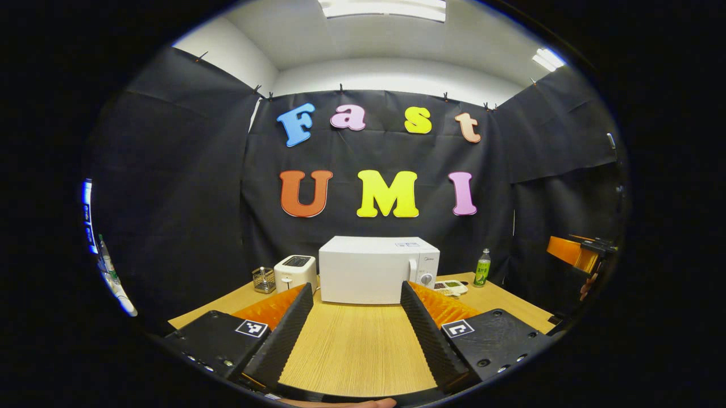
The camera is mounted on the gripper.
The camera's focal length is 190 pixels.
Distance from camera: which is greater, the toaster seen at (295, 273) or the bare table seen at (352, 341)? The toaster
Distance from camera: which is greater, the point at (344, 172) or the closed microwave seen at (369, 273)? The point at (344, 172)
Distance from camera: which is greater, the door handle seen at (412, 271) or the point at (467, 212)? The point at (467, 212)
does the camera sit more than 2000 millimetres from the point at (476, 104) Nope
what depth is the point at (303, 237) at About 94.0 centimetres
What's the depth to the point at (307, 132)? About 99.2 centimetres
